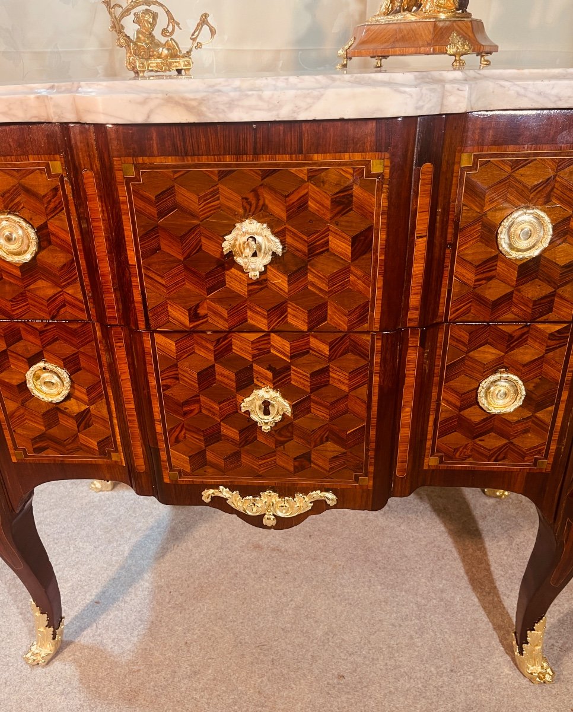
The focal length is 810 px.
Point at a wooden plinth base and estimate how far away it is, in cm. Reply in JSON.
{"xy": [420, 40], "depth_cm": 122.6}
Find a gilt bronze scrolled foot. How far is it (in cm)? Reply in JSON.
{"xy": [43, 639], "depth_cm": 148.5}
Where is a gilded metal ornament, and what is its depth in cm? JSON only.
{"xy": [270, 502], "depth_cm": 128.5}
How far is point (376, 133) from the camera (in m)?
1.048
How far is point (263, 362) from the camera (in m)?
1.196
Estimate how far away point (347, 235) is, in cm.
110.3
